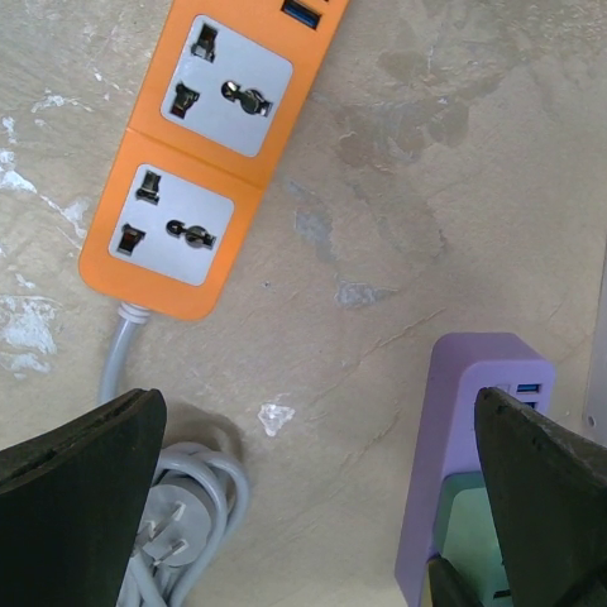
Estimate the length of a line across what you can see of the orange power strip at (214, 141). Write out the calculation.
Physical size ~ 4.7 cm
Edges: (136, 107), (275, 168)
Size in pixels = sqrt((275 - 136)**2 + (168 - 107)**2) = 152 px
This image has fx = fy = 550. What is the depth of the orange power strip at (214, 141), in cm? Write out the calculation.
Distance = focal length * physical size / size in pixels = 550 * 4.7 / 152 = 17.0 cm
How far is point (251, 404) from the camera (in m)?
0.251
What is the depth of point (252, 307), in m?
0.235
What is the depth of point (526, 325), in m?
0.274
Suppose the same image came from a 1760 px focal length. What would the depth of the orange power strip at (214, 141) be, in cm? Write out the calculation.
Distance = focal length * physical size / size in pixels = 1760 * 4.7 / 152 = 54.4 cm
